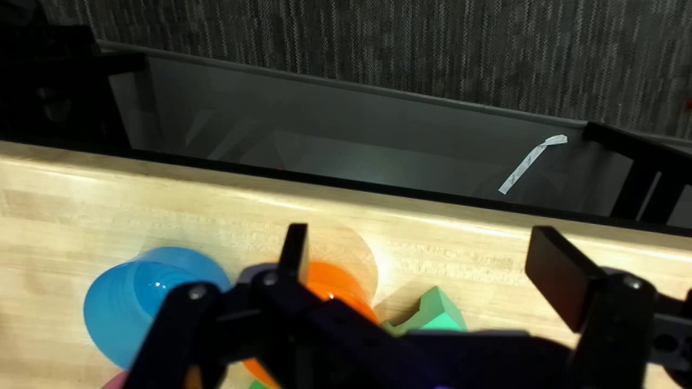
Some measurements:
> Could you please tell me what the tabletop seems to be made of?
The tabletop seems to be made of light-coloured wood.
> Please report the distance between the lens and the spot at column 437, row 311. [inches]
12.4in.
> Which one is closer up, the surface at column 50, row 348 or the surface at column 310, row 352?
The surface at column 310, row 352.
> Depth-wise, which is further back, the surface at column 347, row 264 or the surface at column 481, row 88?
The surface at column 481, row 88.
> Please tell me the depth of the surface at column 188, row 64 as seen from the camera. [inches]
48.2in.
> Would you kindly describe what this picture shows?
A black gripper is held over a light wooden table with a blue cup-like item, something orange and a green angular object on it, with a dark floor beyond the table's edge.
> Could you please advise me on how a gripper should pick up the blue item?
Please grip it gently by its sides, as it looks thin-walled and could be squeezed out of shape.
